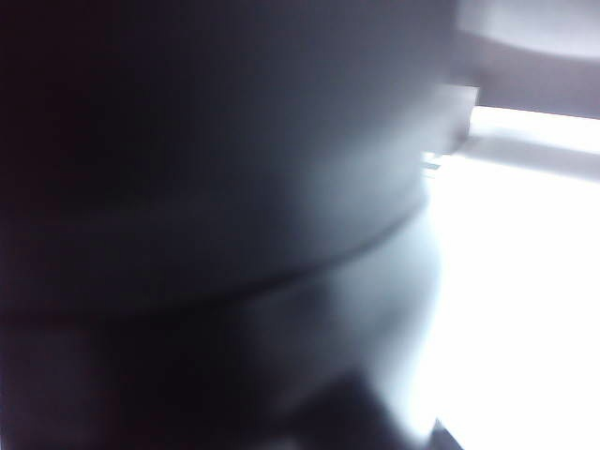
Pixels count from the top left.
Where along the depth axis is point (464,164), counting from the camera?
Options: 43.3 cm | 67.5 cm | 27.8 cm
43.3 cm
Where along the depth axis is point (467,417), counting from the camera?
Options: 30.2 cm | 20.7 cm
20.7 cm
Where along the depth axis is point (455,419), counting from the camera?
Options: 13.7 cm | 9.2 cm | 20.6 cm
20.6 cm
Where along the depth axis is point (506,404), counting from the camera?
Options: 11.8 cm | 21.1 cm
21.1 cm
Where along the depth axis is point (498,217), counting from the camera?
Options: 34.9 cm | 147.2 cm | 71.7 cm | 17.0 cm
34.9 cm
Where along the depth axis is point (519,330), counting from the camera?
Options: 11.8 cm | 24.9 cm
24.9 cm
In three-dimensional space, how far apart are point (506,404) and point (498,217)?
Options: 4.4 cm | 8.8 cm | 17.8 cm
17.8 cm
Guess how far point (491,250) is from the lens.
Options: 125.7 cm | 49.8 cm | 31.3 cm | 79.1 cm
31.3 cm
